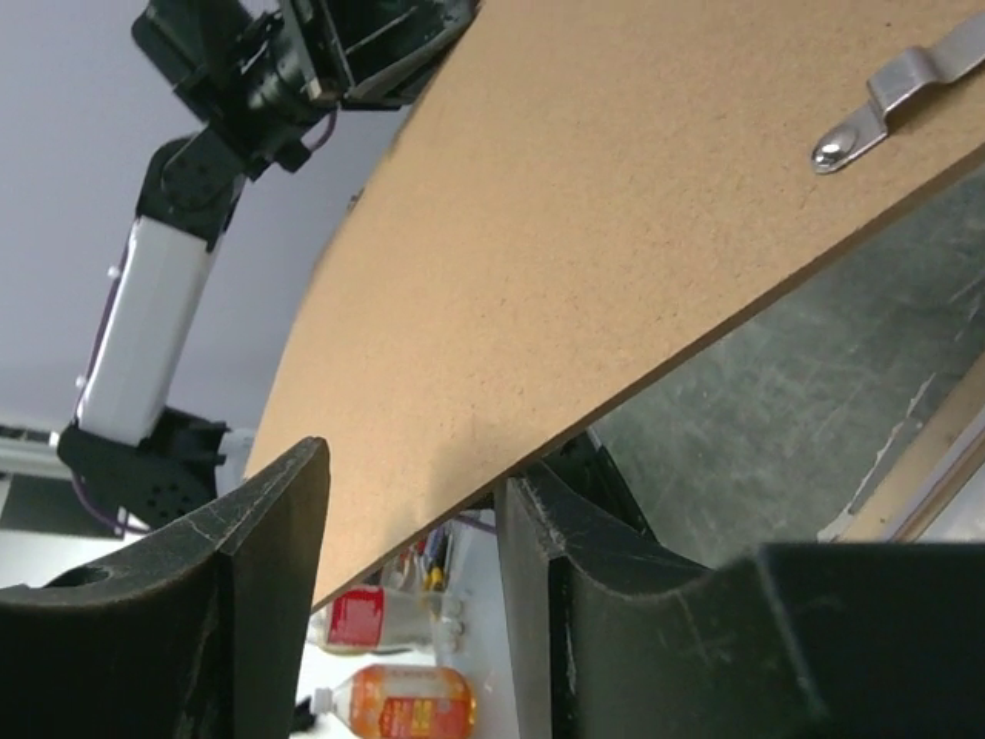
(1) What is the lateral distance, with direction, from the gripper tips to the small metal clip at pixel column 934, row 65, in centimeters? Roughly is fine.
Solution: 7 to the right
